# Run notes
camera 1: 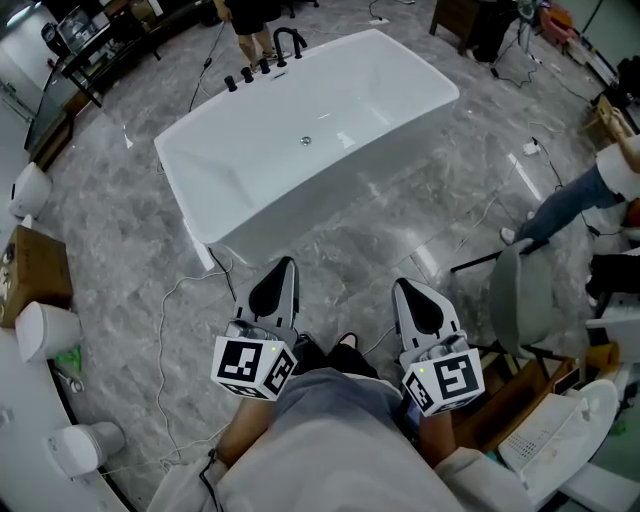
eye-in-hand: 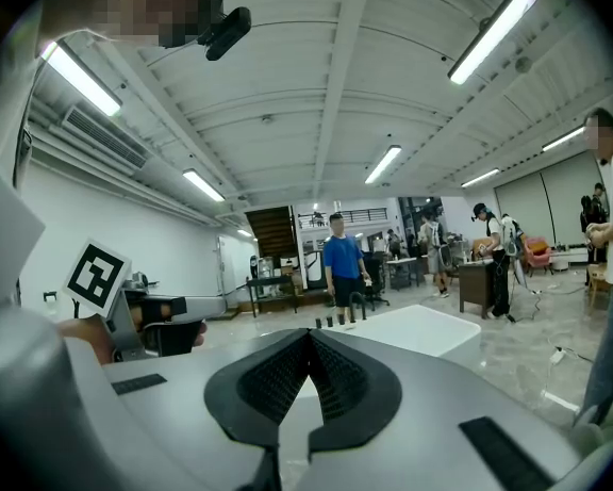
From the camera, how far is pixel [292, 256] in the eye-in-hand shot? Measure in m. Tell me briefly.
The depth is 4.64 metres.
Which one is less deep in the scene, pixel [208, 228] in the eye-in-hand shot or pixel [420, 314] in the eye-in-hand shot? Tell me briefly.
That's pixel [420, 314] in the eye-in-hand shot.
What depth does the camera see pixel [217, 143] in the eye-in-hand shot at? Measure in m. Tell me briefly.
It's 1.81 metres away.
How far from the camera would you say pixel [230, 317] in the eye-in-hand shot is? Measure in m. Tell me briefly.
3.18 metres or so.
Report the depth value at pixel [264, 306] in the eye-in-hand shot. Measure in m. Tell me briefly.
Roughly 3.55 metres from the viewpoint.
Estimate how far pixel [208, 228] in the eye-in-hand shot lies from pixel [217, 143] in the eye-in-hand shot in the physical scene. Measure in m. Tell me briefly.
I get 3.02 metres.
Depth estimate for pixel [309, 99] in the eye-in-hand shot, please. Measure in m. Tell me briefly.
Its depth is about 1.41 metres.
